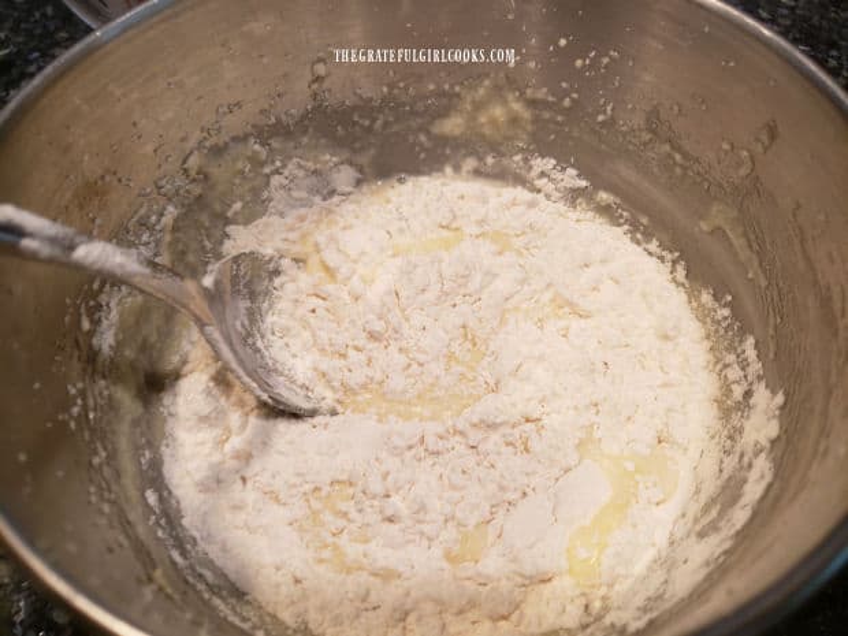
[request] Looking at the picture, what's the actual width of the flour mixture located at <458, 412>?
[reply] I'd put it at 6.7 inches.
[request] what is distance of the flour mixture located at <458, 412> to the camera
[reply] Its depth is about 11.3 inches.
